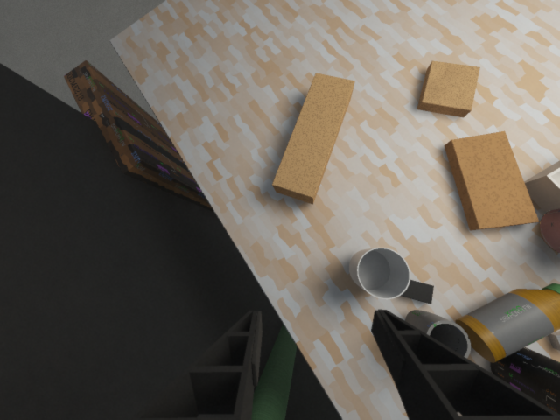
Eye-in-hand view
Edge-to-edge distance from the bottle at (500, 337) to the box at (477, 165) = 9 centimeters
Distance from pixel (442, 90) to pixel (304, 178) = 29 centimeters
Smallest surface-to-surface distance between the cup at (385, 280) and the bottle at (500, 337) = 10 centimeters
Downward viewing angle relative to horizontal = 76°
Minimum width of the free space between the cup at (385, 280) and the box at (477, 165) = 14 centimeters
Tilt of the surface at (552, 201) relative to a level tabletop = 90°
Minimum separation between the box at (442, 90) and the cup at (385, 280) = 28 centimeters
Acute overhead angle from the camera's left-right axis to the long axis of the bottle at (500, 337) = 28°
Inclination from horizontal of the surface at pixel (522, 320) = 19°
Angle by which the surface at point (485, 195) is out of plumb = 90°
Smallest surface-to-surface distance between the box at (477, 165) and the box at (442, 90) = 5 centimeters
